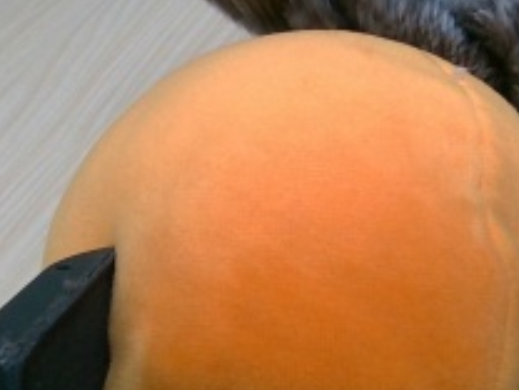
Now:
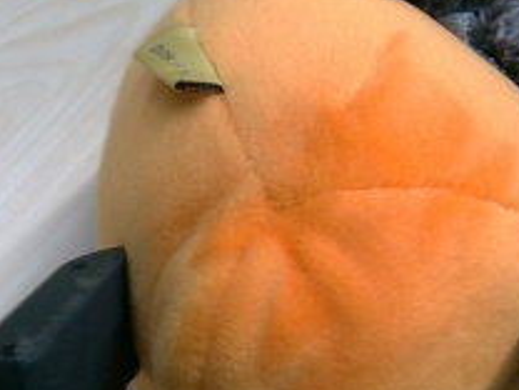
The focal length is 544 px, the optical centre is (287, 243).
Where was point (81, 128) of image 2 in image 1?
hidden
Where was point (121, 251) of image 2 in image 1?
on the gripper
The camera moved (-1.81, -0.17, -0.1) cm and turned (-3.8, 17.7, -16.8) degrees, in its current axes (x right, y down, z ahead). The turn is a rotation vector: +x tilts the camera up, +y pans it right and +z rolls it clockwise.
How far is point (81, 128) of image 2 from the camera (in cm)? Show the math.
In image 1: hidden, so can't triangulate
Depth ≈ 20.2 cm
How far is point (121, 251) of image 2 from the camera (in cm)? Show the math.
In image 1: it moves with the camera, so can't triangulate
Depth ≈ 9.1 cm
